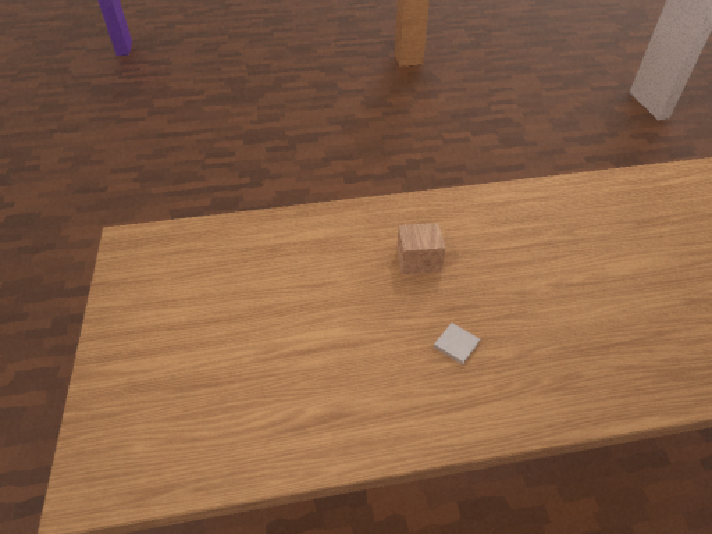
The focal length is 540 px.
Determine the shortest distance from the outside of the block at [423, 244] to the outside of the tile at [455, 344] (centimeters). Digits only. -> 12
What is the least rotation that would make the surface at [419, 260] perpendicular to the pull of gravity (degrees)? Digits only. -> 90
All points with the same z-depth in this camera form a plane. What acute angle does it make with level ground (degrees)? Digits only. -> 43
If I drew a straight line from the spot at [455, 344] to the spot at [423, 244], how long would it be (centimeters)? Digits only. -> 18
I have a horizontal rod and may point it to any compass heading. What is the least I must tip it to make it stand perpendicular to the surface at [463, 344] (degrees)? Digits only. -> 89
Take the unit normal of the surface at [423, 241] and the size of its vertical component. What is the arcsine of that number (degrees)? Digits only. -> 90
